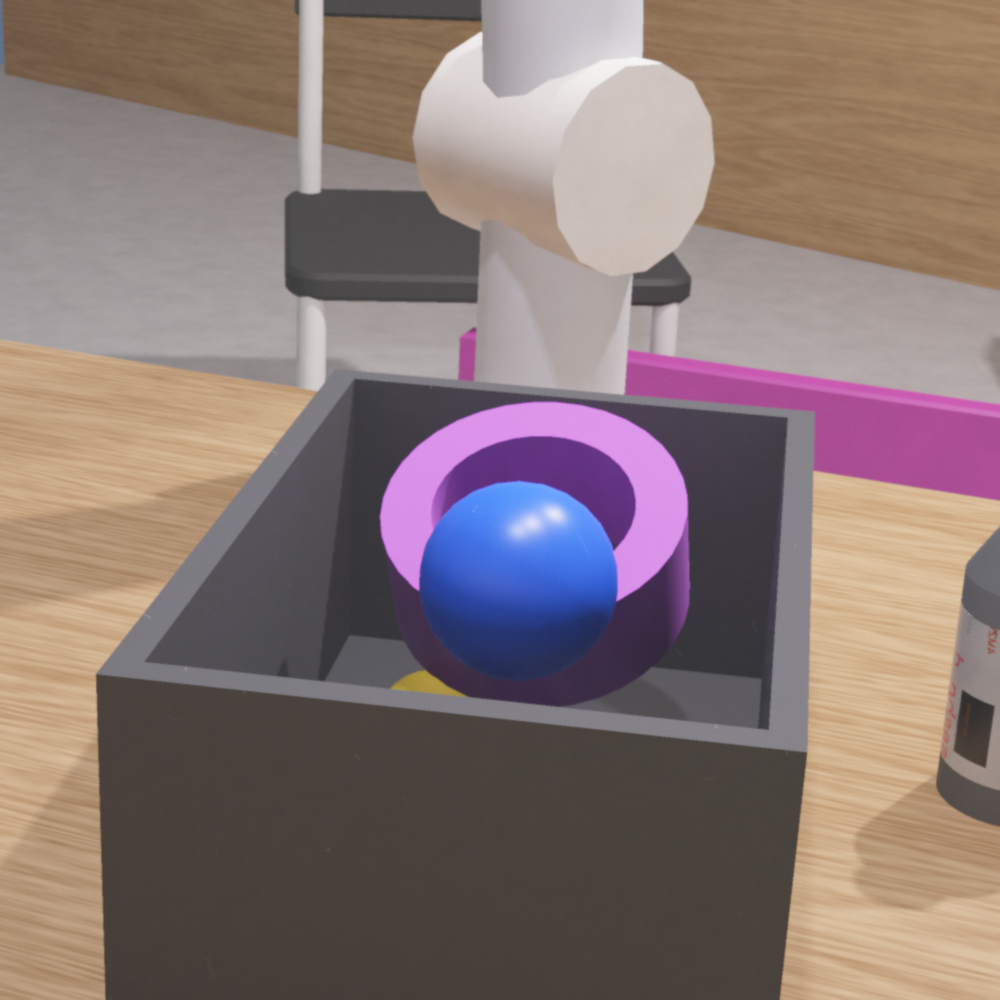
By my estimate, the ball at (x=518, y=581) is 0.65 m from the camera.
Going straight from point (x=834, y=316) to point (x=824, y=368) covers 0.34 m.
The camera sees point (x=773, y=555) at a depth of 0.84 m.
Measured point to point, the ball at (x=518, y=581) and point (x=19, y=185) are 4.07 m apart.
Measured from the camera, the closer of point (x=614, y=62) and point (x=19, y=185) is point (x=614, y=62).
Comparing point (x=883, y=650) with point (x=316, y=75), the object at greater depth is point (x=316, y=75).
The depth of point (x=834, y=316) is 3.79 m.
